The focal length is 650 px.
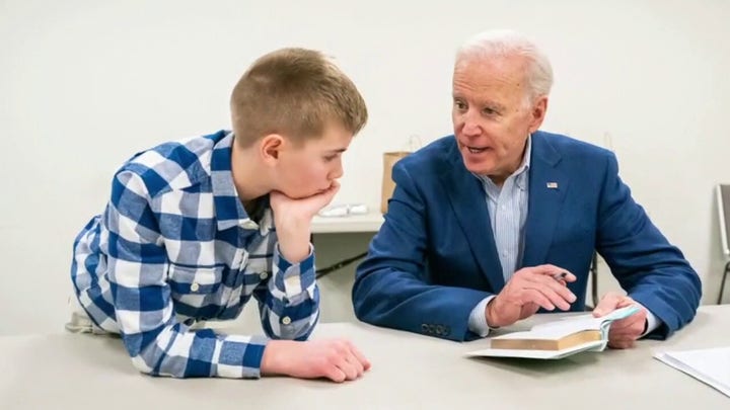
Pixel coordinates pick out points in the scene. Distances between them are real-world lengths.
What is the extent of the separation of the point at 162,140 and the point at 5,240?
0.89m

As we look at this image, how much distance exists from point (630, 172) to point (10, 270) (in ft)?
10.7

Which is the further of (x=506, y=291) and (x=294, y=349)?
(x=506, y=291)

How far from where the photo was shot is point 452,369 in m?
1.10

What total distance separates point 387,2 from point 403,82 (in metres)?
0.41

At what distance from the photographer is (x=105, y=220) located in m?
1.18

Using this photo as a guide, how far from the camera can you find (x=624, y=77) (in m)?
3.52

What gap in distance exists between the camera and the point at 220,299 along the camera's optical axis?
1201 millimetres

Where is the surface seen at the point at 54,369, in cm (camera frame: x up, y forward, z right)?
(-28, 110, -53)

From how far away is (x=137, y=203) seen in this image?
1035 millimetres

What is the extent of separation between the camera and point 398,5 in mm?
3305

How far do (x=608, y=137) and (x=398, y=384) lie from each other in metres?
2.88

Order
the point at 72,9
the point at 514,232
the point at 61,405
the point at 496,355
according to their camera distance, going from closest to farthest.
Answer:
the point at 61,405
the point at 496,355
the point at 514,232
the point at 72,9

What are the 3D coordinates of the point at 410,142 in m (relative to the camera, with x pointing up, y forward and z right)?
(0.33, 3.36, 0.23)

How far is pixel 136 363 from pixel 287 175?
39 centimetres

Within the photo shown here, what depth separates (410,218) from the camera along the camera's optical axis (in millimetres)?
1609

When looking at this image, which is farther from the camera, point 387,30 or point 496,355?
point 387,30

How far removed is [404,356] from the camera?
1166mm

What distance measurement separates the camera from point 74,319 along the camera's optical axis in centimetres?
132

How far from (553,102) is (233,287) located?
8.79 feet

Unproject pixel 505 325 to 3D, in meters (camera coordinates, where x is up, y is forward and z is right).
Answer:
(-0.24, 1.31, 0.28)

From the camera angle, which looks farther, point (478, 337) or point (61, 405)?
point (478, 337)

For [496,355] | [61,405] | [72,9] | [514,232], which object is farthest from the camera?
[72,9]
